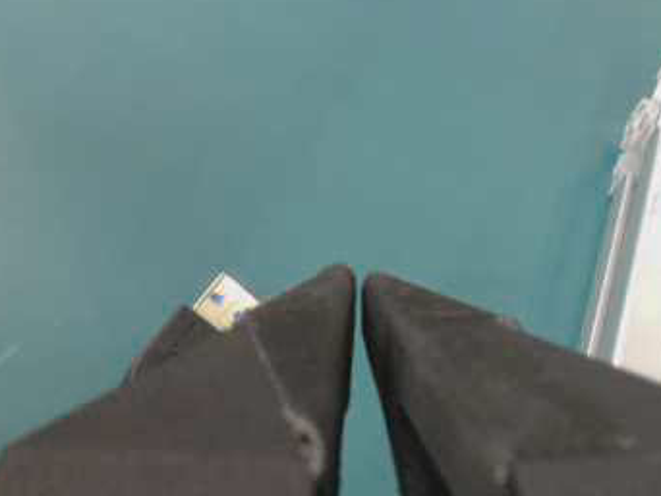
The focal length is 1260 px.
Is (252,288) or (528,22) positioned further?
(528,22)

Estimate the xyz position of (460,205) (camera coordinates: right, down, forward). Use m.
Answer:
(0.033, -0.011, 0.316)

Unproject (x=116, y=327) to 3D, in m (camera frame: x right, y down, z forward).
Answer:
(-0.046, 0.017, 0.267)

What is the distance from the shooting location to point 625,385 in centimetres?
9.7

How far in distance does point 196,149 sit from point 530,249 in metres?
0.086

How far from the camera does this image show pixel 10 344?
0.258 metres

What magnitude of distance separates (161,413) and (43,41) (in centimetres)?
24.5

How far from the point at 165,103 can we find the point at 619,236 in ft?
0.380

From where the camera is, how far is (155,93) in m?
0.315

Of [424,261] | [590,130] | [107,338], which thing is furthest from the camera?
[590,130]

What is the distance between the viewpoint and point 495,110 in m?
0.343

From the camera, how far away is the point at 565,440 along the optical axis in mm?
86

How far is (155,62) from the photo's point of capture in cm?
32.3

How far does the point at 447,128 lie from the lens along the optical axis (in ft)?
1.096

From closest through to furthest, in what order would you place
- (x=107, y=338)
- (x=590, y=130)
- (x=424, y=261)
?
1. (x=107, y=338)
2. (x=424, y=261)
3. (x=590, y=130)

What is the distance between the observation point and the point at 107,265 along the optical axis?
0.908 ft

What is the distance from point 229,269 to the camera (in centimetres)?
28.5

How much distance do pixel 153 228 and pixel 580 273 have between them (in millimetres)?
106

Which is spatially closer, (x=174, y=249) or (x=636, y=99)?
(x=174, y=249)

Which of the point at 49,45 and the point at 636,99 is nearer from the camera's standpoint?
the point at 49,45

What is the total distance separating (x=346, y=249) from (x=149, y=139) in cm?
5.5

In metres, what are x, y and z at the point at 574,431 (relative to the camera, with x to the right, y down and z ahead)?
(0.017, 0.013, 0.088)

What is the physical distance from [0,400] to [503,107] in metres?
0.163
